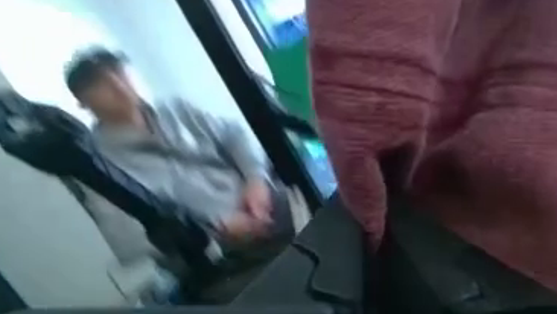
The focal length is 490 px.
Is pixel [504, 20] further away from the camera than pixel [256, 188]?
no
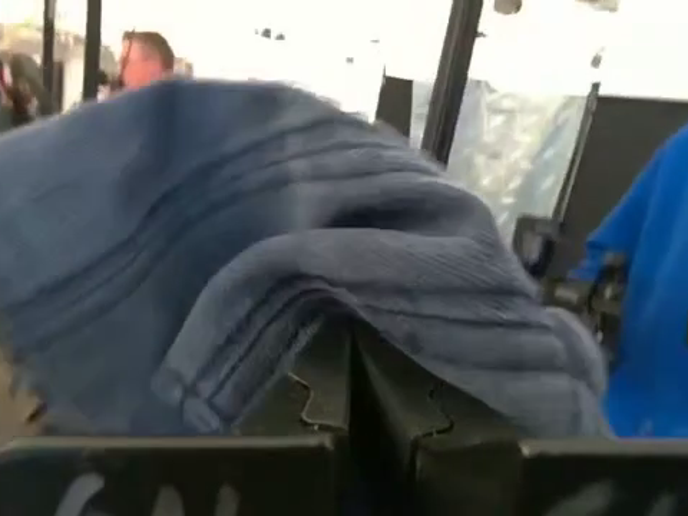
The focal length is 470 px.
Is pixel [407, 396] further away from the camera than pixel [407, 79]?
no
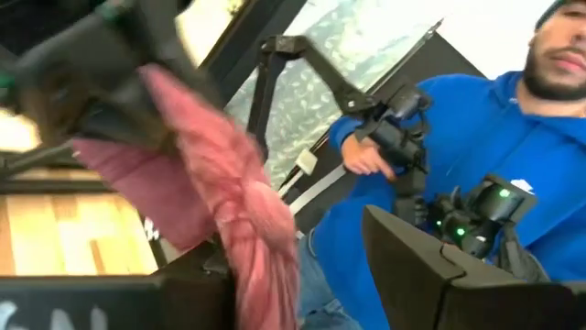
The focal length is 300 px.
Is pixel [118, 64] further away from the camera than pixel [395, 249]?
yes
